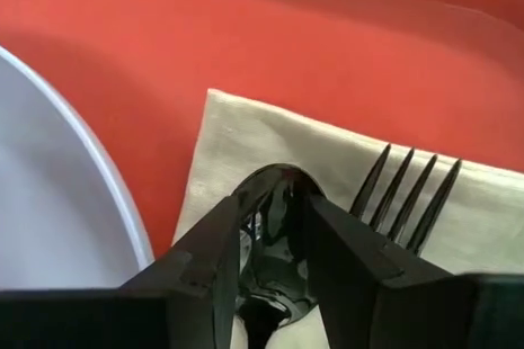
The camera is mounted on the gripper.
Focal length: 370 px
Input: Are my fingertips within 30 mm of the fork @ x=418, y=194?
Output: No
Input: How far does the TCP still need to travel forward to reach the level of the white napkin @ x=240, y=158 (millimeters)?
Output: 20 mm
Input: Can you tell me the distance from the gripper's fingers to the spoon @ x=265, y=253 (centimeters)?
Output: 1.4 cm
